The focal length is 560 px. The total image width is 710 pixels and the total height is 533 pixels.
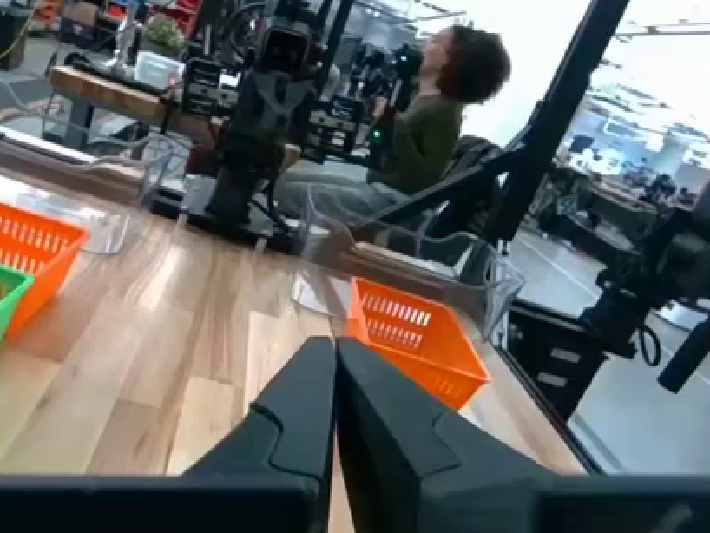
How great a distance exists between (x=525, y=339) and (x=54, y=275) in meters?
0.655

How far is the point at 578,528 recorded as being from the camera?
1.46 inches

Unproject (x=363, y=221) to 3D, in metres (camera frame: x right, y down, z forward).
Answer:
(0.009, -0.060, 0.747)

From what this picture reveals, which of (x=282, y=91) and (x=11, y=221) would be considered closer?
(x=11, y=221)

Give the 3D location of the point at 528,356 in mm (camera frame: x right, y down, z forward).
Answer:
(251, 132, 856)

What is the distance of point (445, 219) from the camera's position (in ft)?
2.608

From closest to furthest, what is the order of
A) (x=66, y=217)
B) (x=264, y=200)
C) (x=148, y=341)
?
1. (x=148, y=341)
2. (x=66, y=217)
3. (x=264, y=200)

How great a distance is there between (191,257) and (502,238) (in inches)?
16.28

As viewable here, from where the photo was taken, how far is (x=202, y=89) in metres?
0.653

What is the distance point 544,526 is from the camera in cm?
3.9

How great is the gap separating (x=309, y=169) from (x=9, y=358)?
1.582ft

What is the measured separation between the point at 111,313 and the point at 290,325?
175 millimetres

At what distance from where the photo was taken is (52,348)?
1.233ft

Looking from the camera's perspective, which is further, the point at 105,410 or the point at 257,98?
the point at 257,98

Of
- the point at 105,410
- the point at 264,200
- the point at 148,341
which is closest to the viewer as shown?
the point at 105,410

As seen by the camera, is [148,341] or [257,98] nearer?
[148,341]

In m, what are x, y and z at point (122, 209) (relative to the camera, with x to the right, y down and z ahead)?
(-0.288, -0.071, 0.669)

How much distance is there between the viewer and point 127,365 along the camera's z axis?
0.393 m

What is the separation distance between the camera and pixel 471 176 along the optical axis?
0.750m

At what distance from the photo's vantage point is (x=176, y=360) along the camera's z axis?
424mm

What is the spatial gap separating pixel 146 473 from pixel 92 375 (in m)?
0.093

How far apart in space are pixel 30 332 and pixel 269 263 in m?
0.333

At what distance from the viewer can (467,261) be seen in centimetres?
76.1
